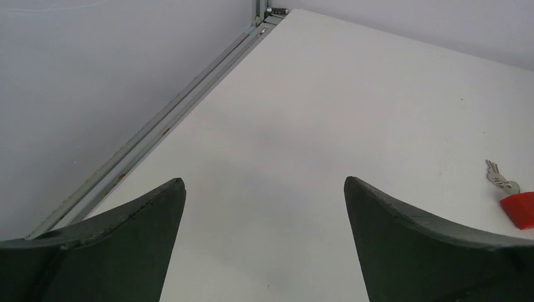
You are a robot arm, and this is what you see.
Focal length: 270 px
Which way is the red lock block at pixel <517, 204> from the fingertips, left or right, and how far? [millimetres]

Probably 243 millimetres to the right.

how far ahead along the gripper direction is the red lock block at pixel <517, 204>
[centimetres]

About 4.3 centimetres.

